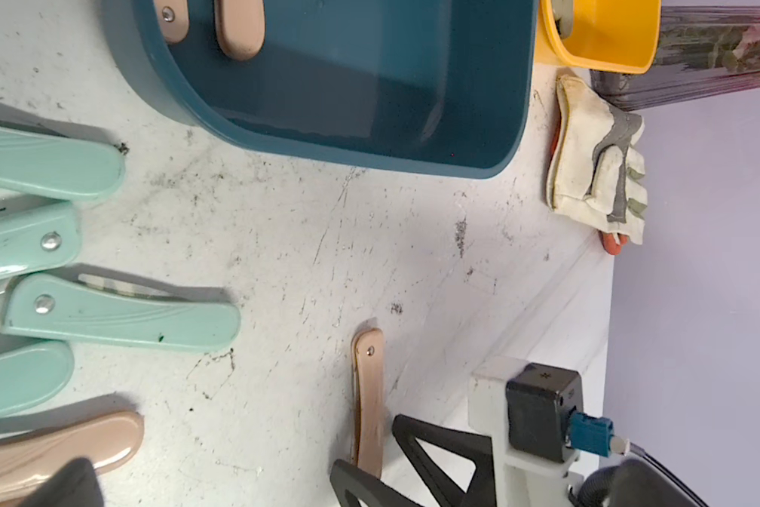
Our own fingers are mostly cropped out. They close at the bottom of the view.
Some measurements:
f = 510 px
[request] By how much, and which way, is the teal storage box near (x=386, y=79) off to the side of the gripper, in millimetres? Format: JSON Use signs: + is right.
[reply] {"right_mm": 15}
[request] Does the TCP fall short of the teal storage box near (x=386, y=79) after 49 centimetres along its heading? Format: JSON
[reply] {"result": false}
